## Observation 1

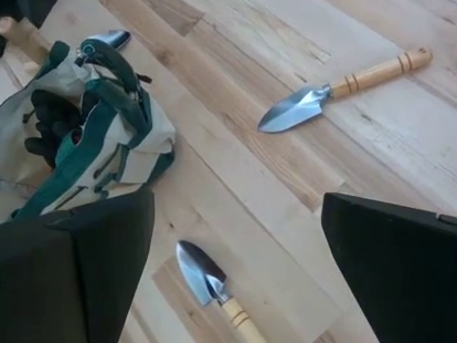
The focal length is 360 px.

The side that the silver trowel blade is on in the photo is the right.
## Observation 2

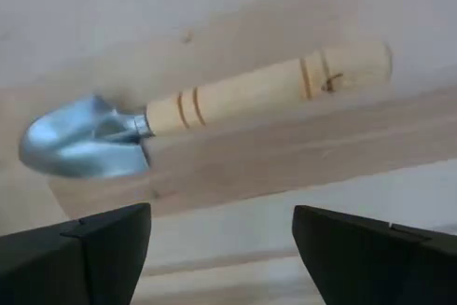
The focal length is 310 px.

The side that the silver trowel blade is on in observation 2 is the left.
